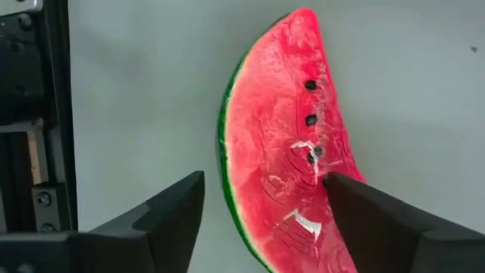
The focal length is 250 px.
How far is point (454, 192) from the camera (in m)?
0.117
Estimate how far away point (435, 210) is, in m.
0.119
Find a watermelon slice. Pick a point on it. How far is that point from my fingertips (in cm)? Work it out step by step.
Where the fingertips would meet: pixel (267, 181), depth ~ 11.0 cm
Watermelon slice: pixel (280, 144), depth ~ 9.9 cm
Ahead = object depth - fingertip depth = 9.9 - 11.0 = -1.1 cm
Right of the fingertips ~ 0.4 cm
Down from the fingertips ~ -1.7 cm
Total distance = sqrt(ahead**2 + right**2 + down**2) = sqrt((-1.1)**2 + 0.4**2 + (-1.7)**2) = 2.1 cm
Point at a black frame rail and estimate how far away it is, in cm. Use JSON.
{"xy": [34, 114], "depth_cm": 14.3}
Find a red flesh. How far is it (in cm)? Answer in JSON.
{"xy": [292, 182], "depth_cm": 10.0}
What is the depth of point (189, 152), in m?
0.145
